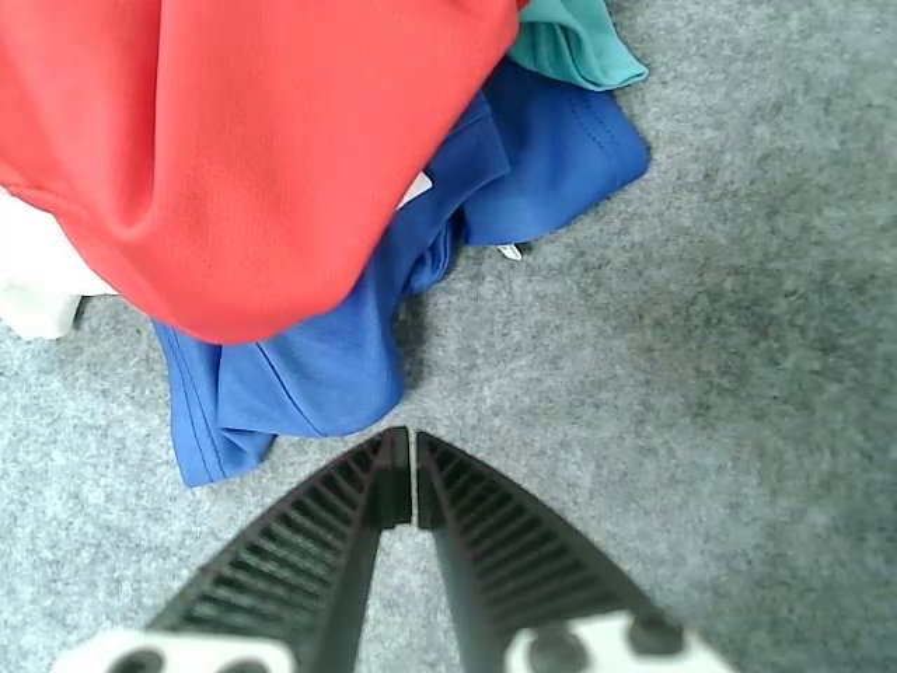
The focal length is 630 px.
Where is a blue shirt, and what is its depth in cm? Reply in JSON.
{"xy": [338, 338], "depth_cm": 22.6}
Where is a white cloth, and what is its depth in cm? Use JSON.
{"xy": [35, 288], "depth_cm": 26.2}
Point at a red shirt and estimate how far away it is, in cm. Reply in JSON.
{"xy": [240, 140], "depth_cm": 13.0}
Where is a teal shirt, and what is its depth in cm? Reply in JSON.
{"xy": [575, 42], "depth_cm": 21.1}
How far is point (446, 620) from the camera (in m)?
0.242
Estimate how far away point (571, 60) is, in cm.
21.5
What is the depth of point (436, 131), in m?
0.138
